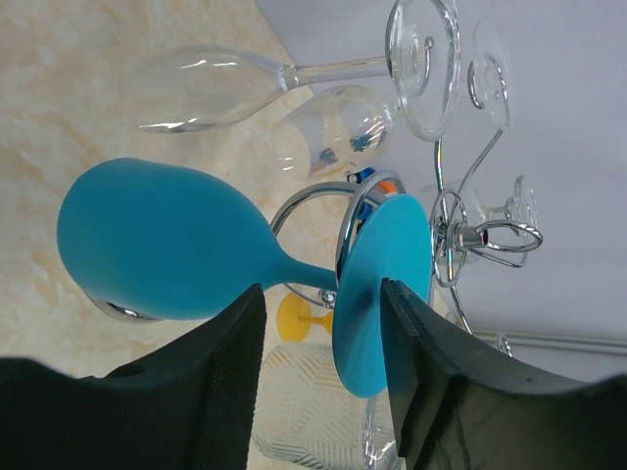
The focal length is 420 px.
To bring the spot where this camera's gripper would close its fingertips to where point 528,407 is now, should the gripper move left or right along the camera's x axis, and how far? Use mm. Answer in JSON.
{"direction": "right", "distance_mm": 19}

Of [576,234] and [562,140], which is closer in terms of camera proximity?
[562,140]

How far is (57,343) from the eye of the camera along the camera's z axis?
1.216 feet

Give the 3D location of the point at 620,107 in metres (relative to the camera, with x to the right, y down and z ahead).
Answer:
(0.395, -0.165, 0.526)

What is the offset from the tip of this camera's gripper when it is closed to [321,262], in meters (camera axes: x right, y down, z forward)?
(0.009, 0.025, 0.525)

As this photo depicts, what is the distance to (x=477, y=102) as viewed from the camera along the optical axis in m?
0.26

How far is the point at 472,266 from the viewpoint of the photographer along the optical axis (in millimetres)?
912

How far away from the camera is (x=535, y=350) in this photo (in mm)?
1031

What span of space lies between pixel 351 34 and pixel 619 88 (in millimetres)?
348

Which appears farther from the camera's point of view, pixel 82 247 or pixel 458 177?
pixel 458 177

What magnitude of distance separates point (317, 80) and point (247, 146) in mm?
170

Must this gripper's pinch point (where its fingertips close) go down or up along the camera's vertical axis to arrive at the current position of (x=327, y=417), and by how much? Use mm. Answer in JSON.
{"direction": "down", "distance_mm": 73}

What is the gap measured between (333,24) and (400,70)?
44.6 centimetres

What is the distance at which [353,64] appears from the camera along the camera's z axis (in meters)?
0.62

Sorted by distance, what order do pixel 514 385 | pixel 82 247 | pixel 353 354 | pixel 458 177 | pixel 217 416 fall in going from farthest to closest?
pixel 458 177
pixel 82 247
pixel 353 354
pixel 217 416
pixel 514 385

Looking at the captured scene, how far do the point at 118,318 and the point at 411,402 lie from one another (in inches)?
15.15

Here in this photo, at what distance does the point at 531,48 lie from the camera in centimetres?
50.8

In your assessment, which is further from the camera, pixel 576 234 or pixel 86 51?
pixel 576 234

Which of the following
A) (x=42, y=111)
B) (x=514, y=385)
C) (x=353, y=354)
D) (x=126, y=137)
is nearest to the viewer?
(x=514, y=385)

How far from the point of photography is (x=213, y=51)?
1.710 feet

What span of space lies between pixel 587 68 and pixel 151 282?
0.56m

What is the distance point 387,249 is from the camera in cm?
14.5

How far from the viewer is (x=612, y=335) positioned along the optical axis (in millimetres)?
937

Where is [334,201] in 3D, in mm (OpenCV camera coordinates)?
(36, -56, 709)

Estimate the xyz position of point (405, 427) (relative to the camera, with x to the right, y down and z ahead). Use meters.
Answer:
(0.023, 0.047, 0.103)

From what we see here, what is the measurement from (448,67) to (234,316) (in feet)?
0.55

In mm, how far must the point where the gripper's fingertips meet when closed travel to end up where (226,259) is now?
48
